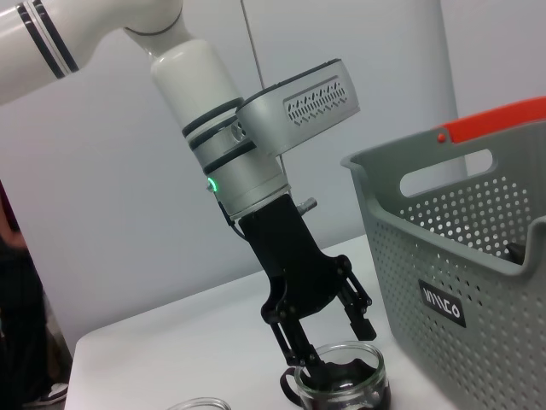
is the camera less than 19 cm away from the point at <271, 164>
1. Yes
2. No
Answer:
2
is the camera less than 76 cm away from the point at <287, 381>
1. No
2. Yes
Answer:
2
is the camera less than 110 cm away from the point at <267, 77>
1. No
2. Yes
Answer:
2
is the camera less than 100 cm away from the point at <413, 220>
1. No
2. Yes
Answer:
2
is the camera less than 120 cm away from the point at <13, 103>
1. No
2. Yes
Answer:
2
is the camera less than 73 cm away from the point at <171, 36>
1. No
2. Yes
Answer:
2
